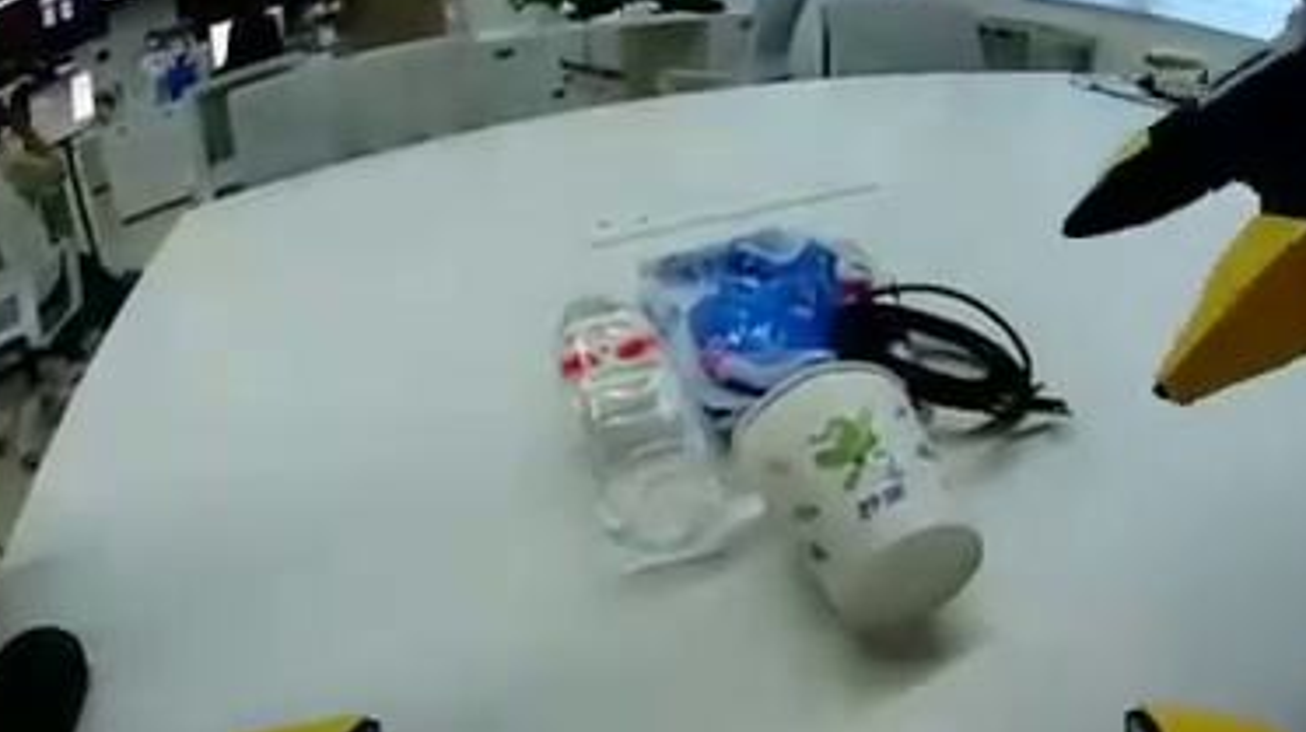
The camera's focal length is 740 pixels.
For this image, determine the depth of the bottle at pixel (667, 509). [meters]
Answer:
~0.309 m
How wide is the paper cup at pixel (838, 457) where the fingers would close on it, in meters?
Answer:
~0.056 m
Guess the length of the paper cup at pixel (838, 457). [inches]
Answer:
~3.7 in
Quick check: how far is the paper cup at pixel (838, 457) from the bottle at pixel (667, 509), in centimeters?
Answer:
~9.4 cm
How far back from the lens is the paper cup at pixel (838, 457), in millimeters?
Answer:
~247 mm
